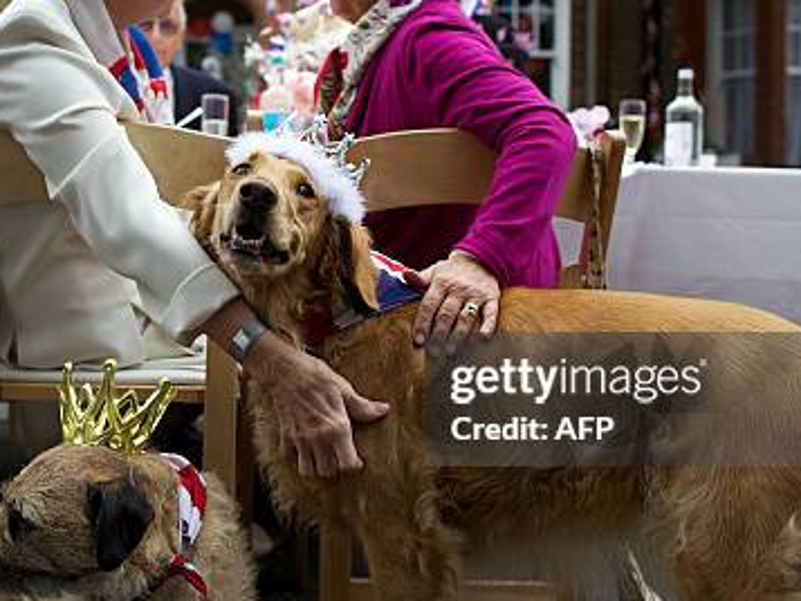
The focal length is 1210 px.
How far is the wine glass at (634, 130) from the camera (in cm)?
396.7
